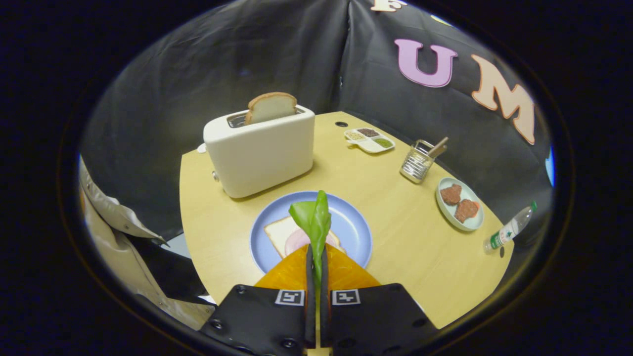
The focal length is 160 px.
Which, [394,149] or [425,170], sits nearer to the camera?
[425,170]

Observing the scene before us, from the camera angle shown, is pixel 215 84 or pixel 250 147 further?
pixel 215 84

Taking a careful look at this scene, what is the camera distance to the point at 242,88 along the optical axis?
1.821 feet

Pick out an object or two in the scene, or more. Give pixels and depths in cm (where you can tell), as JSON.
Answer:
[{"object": "plastic bottle", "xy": [509, 228]}, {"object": "pale tray", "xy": [460, 203]}, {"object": "wooden table", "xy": [396, 246], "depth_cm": 27.2}, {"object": "white toaster", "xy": [259, 151], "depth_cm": 26.6}, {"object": "blue plate", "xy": [356, 232], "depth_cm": 27.9}, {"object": "wire cup", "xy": [418, 162]}]

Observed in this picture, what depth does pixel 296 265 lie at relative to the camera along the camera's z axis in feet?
0.34

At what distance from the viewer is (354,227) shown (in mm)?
287

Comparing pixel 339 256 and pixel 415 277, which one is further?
pixel 415 277

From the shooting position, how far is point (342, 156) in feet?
1.57

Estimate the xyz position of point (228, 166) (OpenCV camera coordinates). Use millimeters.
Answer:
(-161, -34, 247)

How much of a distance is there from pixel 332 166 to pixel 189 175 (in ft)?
1.40

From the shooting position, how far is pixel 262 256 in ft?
0.74

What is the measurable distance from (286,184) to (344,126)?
0.44 metres

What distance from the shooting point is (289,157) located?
0.32 metres

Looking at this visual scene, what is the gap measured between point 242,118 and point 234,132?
2.91 inches

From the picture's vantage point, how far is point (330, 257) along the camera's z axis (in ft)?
0.39

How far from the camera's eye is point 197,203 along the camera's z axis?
29.8 cm

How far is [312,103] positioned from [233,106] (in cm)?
44.1

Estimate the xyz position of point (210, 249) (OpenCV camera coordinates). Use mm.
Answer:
(-209, 141, 230)
